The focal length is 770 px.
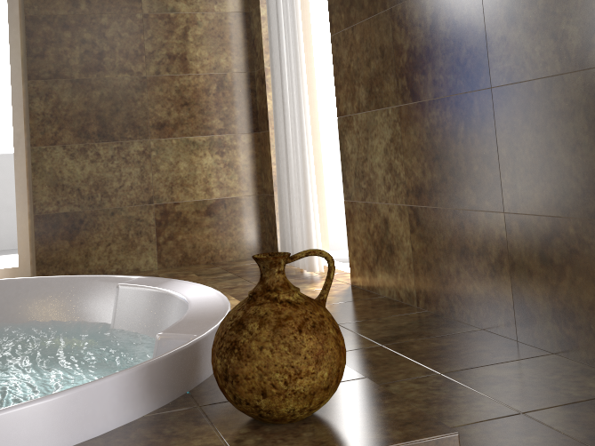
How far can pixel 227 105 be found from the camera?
437 centimetres

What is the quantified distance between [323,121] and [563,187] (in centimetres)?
238

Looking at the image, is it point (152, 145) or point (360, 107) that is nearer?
point (360, 107)

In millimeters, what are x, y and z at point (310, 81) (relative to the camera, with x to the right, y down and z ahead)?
(76, -787, 4236)

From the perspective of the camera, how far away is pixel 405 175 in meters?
2.78

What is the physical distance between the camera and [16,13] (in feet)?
13.3

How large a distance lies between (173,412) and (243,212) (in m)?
3.03

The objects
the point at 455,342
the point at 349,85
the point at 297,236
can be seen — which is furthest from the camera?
the point at 297,236

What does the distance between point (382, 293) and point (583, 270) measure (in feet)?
3.92

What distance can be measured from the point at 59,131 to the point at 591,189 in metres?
2.99

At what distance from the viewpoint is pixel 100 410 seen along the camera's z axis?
1.35 metres

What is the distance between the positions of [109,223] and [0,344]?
1.92 meters

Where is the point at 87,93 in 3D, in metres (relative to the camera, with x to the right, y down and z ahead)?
(-1.15, -0.70, 4.11)

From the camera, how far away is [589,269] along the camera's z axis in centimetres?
193

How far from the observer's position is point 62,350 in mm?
2172

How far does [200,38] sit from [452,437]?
3427 mm

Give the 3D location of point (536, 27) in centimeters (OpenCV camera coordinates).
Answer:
(62, -51, 197)

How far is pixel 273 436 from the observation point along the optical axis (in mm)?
1286

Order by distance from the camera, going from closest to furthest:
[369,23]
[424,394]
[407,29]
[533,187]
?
[424,394], [533,187], [407,29], [369,23]

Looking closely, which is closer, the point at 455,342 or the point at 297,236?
the point at 455,342

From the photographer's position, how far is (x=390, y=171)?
2877 mm

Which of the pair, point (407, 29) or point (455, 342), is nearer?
point (455, 342)

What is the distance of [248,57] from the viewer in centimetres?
439
